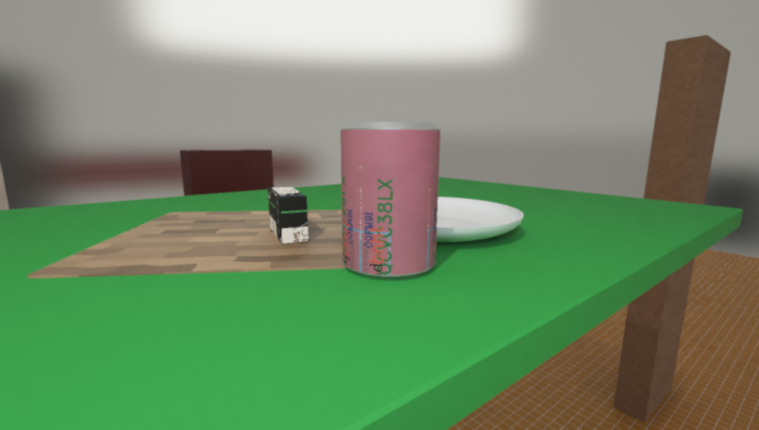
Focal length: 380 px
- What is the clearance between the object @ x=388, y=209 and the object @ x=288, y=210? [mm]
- 66 mm
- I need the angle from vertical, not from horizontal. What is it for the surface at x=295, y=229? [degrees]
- 0°
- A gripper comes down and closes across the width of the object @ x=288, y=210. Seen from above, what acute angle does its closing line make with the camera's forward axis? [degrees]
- 67°
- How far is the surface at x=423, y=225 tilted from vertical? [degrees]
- 0°
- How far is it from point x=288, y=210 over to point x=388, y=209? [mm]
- 136 mm
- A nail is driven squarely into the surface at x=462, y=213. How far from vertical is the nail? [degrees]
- 21°
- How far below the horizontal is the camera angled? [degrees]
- 11°
